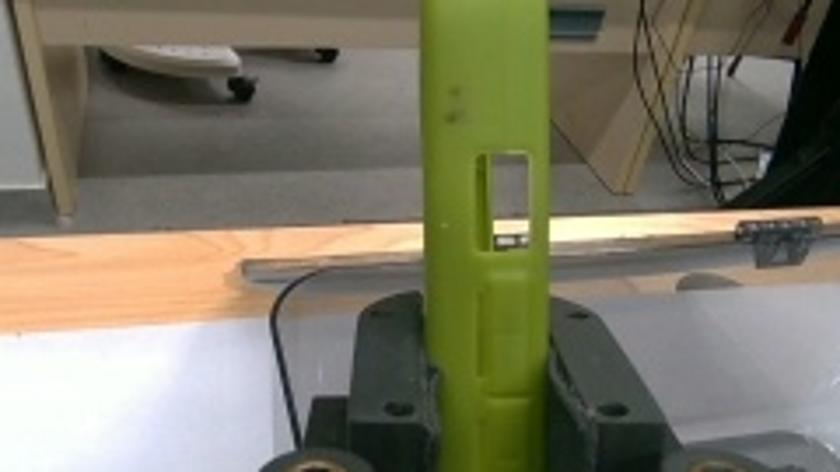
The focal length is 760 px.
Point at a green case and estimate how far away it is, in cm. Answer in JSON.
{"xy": [488, 333], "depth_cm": 9.2}
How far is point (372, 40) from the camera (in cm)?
137.6
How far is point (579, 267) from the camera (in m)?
0.228
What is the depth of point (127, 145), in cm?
166.3
